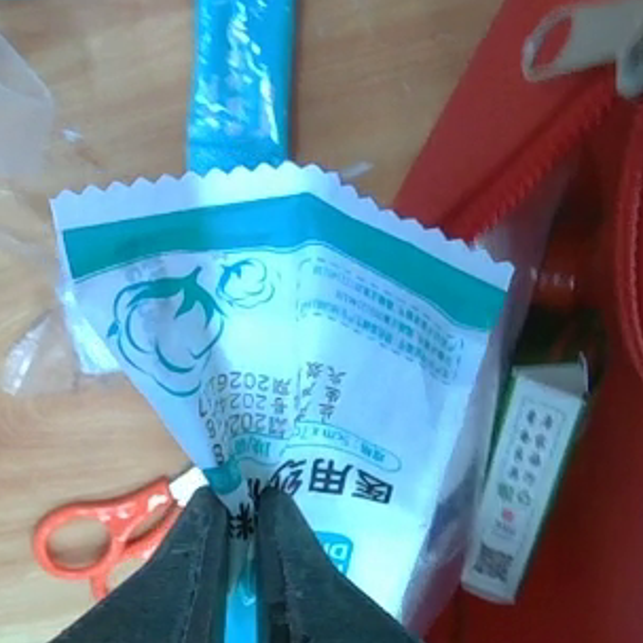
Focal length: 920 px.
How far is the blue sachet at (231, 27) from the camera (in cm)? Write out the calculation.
Physical size ~ 2.4 cm
Opposite edges: (193, 26), (296, 30)
Size in pixels = sqrt((296 - 193)**2 + (30 - 26)**2) = 103 px
Distance = focal length * physical size / size in pixels = 920 * 2.4 / 103 = 21.4 cm
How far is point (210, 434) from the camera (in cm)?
12.7
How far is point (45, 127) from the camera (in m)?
0.22
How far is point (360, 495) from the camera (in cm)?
13.6
